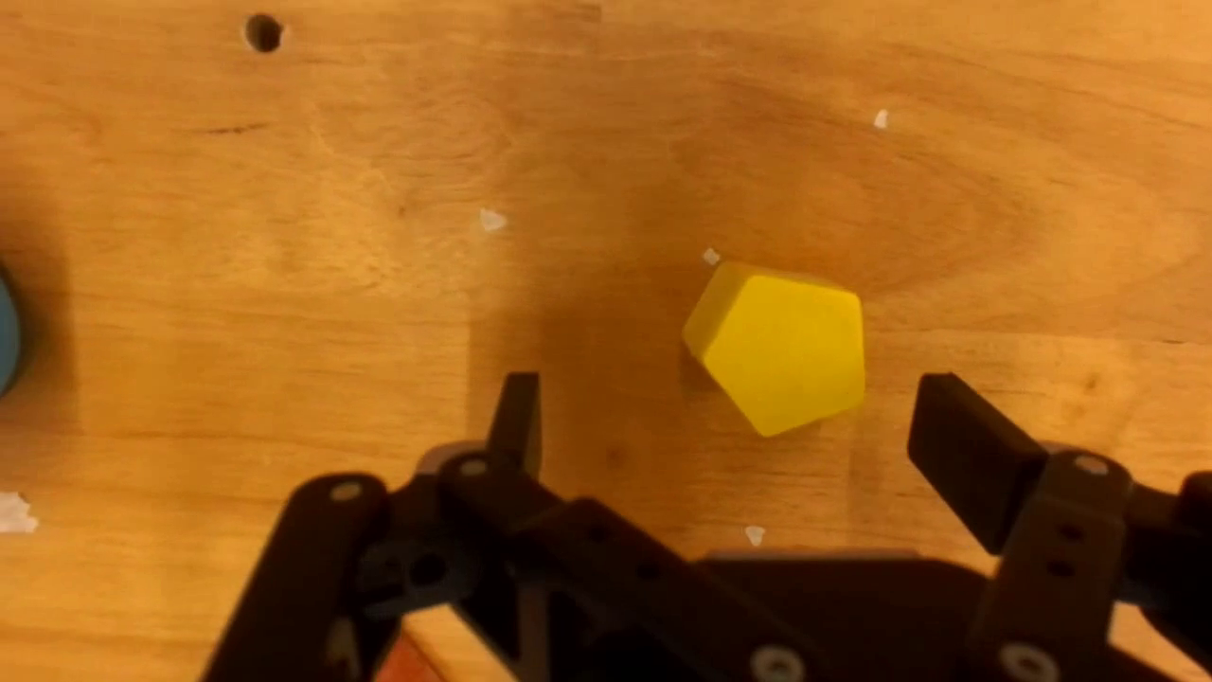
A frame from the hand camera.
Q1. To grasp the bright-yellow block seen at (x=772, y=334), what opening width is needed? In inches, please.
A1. 1.7

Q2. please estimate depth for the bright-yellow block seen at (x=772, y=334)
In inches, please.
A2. 6.2

